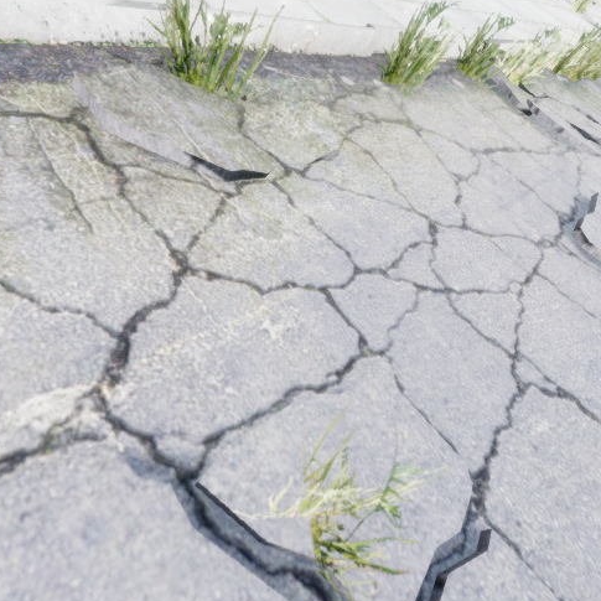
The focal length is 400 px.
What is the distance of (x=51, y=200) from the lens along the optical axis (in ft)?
3.58

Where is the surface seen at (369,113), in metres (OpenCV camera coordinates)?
(0.37, -1.02, 2.28)

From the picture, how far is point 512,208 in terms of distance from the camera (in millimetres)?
2208

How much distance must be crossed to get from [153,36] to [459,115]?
196 cm

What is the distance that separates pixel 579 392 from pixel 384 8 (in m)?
3.75

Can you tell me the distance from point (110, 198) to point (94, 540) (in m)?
0.93

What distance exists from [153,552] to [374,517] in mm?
474

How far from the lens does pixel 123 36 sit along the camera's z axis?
171 centimetres

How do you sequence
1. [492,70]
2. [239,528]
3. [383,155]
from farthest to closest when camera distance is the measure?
[492,70], [383,155], [239,528]

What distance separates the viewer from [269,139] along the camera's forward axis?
1.72 metres

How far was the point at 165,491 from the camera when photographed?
0.73 metres

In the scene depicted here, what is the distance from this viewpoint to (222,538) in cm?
76

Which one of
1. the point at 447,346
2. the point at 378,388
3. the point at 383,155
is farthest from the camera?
the point at 383,155

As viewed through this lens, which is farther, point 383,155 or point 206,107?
point 383,155

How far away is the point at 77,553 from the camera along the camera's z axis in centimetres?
62

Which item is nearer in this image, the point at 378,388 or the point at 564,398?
the point at 378,388

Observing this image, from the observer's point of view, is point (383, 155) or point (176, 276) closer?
point (176, 276)

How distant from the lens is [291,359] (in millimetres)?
1085

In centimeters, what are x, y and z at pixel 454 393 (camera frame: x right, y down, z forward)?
(46, 29, 125)

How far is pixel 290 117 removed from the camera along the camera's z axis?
1.84 metres

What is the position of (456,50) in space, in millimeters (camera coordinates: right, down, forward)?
(1255, -2039, 3497)

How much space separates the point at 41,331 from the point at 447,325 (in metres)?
1.24

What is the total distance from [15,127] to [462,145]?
2.27 meters
